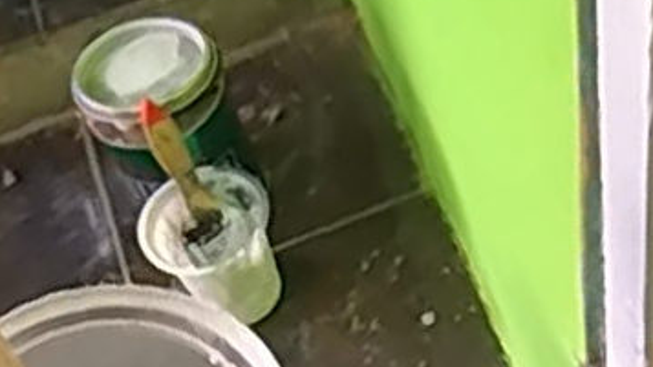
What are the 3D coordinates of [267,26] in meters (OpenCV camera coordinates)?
(-0.051, -0.140, 1.103)

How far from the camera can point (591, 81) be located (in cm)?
43.8

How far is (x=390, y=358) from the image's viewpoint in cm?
90.6

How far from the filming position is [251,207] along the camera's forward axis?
2.999 feet

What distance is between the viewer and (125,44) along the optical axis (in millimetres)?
929

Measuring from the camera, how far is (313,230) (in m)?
0.994

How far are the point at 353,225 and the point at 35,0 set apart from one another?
0.338 metres

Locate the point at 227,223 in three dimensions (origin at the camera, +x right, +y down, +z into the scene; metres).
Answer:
(-0.070, 0.029, 0.912)

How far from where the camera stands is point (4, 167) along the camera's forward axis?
1.098 metres

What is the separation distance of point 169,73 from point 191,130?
0.156 ft

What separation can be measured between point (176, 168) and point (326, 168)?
170mm

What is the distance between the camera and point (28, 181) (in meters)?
1.096

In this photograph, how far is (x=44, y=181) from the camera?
1096 millimetres

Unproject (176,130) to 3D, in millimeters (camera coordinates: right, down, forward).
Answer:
(-103, -37, 876)

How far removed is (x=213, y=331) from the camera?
0.383 m
